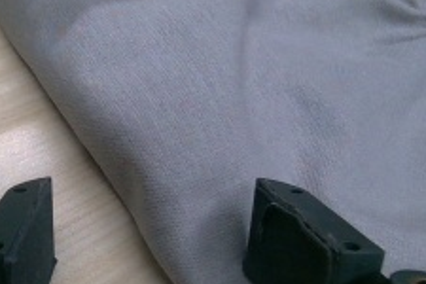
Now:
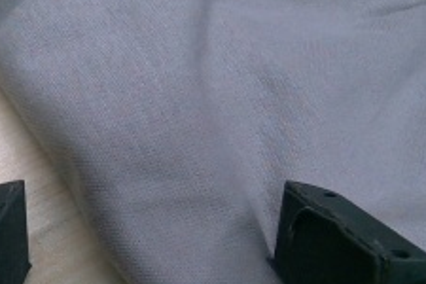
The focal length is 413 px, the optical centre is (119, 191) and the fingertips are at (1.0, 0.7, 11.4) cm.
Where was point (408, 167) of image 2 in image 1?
[418, 184]
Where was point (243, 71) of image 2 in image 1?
[280, 91]
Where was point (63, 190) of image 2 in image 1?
[111, 200]
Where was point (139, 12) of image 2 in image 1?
[189, 34]
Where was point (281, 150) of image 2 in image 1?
[316, 165]
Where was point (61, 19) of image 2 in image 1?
[118, 38]
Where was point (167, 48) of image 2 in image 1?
[219, 69]
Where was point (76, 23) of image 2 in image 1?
[132, 42]
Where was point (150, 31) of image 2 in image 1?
[202, 53]
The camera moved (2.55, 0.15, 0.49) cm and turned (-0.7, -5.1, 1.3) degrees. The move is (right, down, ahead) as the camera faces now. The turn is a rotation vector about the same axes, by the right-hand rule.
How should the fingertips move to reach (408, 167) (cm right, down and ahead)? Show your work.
Match in image 1: (418, 184)
Lens distortion: small
Corrected for the turn = (418, 184) rotated by (0.7, 5.1, -1.3) degrees = (478, 171)
Parallax in x = 478 - 408 = 70 px
Pixels from centre = 478 - 119 = 359 px
Depth = (focal length * move right - pixels from centre * move ahead) / parallax = (413 * 2.55 - 359 * 0.49) / 70 = (1053.15 - 175.91) / 70 = 877.24 / 70 = 12.5 cm
Right of the camera = (x - centre x) * depth / focal length = (408 - 119) * 12.5 / 413 = 8.7 cm
Down from the camera = (y - centre y) * depth / focal length = (167 - 191) * 12.5 / 413 = -0.7 cm
Offset = (right, down, depth) - fingertips = (8.7, -0.7, 12.5) - (1.0, 0.7, 11.4) = (7.7, -1.4, 1.1) cm
Between the fingers? no
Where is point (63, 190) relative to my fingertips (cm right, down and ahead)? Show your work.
Match in image 1: (111, 200)
Lens distortion: small
Corrected for the turn = (111, 200) rotated by (0.7, 5.1, -1.3) degrees = (148, 195)
Parallax in x = 148 - 63 = 85 px
Pixels from centre = 148 - 119 = 29 px
Depth = (focal length * move right - pixels from centre * move ahead) / parallax = (413 * 2.55 - 29 * 0.49) / 85 = (1053.15 - 14.21) / 85 = 1038.94 / 85 = 12.2 cm
Right of the camera = (x - centre x) * depth / focal length = (63 - 119) * 12.2 / 413 = -1.7 cm
Down from the camera = (y - centre y) * depth / focal length = (190 - 191) * 12.2 / 413 = 0.0 cm
Offset = (right, down, depth) - fingertips = (-1.7, 0.0, 12.2) - (1.0, 0.7, 11.4) = (-2.7, -0.7, 0.8) cm
Between the fingers? maybe
